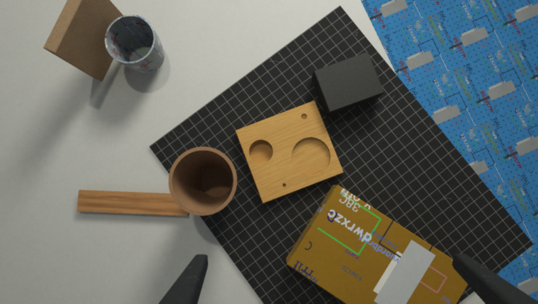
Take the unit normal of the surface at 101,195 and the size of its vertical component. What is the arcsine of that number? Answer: 90°.
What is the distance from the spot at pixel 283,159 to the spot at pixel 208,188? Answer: 9 cm.
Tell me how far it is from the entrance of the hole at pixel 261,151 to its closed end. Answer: 1 cm.
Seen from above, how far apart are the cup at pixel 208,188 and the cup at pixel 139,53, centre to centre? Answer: 18 cm.
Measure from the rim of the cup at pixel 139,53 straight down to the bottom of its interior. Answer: 5 cm.
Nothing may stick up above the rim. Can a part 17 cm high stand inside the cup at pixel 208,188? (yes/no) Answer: No.
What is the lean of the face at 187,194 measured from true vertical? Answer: 8°.
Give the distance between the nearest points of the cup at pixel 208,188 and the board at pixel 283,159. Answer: 2 cm.
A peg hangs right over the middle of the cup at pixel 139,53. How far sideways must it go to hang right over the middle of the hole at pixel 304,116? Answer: 21 cm.
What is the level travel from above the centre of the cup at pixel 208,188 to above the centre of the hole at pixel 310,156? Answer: 11 cm.
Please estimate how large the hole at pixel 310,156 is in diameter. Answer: 4 cm.
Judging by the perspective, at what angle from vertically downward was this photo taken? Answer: 5°.
